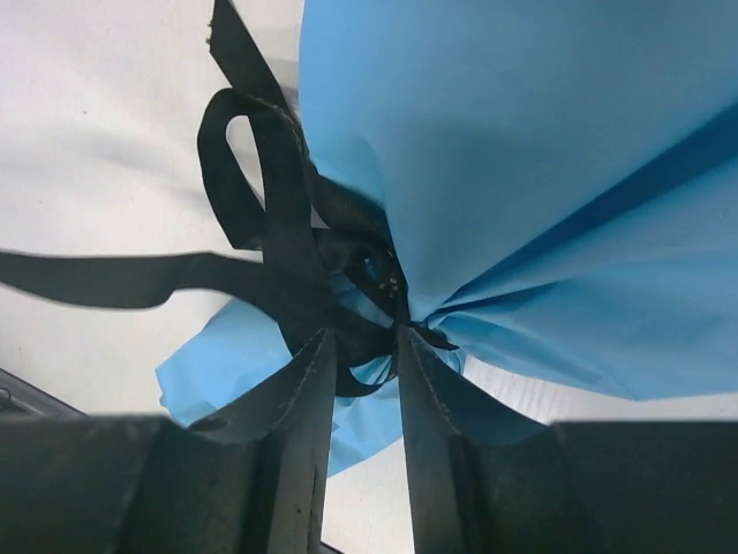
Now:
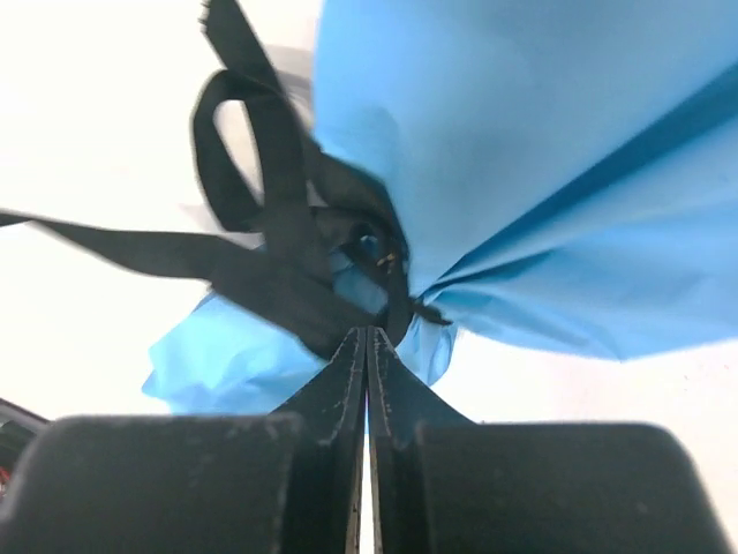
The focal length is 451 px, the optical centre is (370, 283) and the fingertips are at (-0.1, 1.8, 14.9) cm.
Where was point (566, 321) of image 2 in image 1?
[576, 355]
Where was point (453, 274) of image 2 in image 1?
[457, 300]
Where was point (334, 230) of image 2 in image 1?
[336, 252]
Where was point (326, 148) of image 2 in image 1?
[321, 170]
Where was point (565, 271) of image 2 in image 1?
[572, 305]
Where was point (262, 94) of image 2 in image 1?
[264, 111]
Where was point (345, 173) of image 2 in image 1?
[342, 196]
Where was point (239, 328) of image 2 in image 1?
[242, 350]
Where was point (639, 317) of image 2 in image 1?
[652, 358]
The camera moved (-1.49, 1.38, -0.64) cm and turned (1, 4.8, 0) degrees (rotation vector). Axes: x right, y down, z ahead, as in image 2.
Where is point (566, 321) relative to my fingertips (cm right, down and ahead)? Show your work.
Same point in image 1: (576, 355)
Lens distortion: small
Without the rotation = (576, 355) rotated by (-1, -4.8, 0) degrees = (532, 361)
Shift in y = 361 − 321 = 40 px
Pixels from centre = 361 − 283 = 78 px
Depth = (focal length × move down − pixels from centre × move ahead) / shift = (451 × 1.38 − 78 × (-0.64)) / 40 = (622.38 − (-49.92)) / 40 = 672.3 / 40 = 16.8 cm
Right of the camera = (x − centre x) × depth / focal length = (566 − 370) × 16.8 / 451 = 7.3 cm
Down from the camera = (y − centre y) × depth / focal length = (321 − 283) × 16.8 / 451 = 1.4 cm
From the fingertips = (right, down, depth) − fingertips = (7.3, 1.4, 16.8) − (-0.1, 1.8, 14.9) = (7.4, -0.4, 1.9) cm
Would closing now pinch that exact spot? no
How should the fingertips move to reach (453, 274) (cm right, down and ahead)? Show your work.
Same point in image 1: (457, 300)
Lens distortion: small
Without the rotation = (457, 300) rotated by (-1, -4.8, 0) degrees = (418, 308)
Shift in x = 418 − 453 = -35 px
Pixels from centre = 418 − 370 = 48 px
Depth = (focal length × move right − pixels from centre × move ahead) / shift = (451 × (-1.49) − 48 × (-0.64)) / (-35) = (-671.99 − (-30.72)) / (-35) = -641.27 / (-35) = 18.3 cm
Right of the camera = (x − centre x) × depth / focal length = (453 − 370) × 18.3 / 451 = 3.4 cm
Down from the camera = (y − centre y) × depth / focal length = (274 − 283) × 18.3 / 451 = -0.4 cm
From the fingertips = (right, down, depth) − fingertips = (3.4, -0.4, 18.3) − (-0.1, 1.8, 14.9) = (3.5, -2.2, 3.4) cm
Would closing now pinch that exact spot? no
